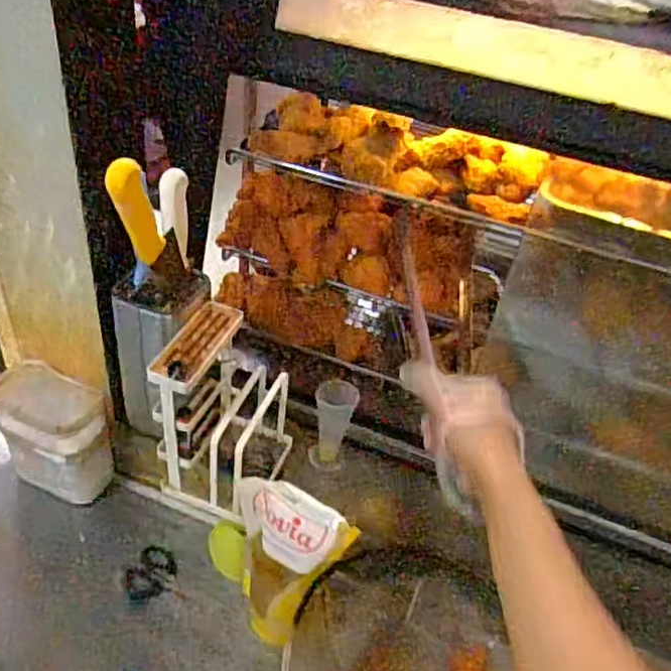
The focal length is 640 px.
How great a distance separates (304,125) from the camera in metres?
0.888

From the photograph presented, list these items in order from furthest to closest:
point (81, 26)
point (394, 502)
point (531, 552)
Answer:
1. point (394, 502)
2. point (81, 26)
3. point (531, 552)

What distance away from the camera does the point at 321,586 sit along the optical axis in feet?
2.518

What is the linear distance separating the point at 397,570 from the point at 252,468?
0.239 meters

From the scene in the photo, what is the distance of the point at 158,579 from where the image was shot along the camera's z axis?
0.832m

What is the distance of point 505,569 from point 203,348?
393 mm

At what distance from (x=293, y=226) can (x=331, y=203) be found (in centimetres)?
6.6

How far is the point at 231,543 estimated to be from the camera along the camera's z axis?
86.1cm

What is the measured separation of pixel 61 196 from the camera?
0.692 metres

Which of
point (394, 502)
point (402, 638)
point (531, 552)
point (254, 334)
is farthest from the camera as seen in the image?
point (254, 334)

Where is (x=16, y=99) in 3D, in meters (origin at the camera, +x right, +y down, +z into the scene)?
(-0.325, -0.241, 0.647)

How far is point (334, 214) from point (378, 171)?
0.385ft

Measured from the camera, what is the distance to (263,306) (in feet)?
3.345

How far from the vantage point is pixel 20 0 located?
22.70 inches

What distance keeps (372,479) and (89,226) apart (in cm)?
47.6

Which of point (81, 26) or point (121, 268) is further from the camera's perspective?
point (121, 268)

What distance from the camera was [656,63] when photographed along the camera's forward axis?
0.687 m

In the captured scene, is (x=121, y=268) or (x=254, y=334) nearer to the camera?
(x=121, y=268)

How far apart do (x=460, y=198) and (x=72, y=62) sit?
49.3 centimetres

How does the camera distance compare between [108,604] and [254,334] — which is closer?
[108,604]

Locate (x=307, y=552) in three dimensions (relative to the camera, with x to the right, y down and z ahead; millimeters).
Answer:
(-29, 227, 675)

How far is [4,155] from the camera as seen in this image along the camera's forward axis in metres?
0.695

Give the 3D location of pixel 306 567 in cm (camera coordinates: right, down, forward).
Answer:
(-3.1, 24.7, 68.7)
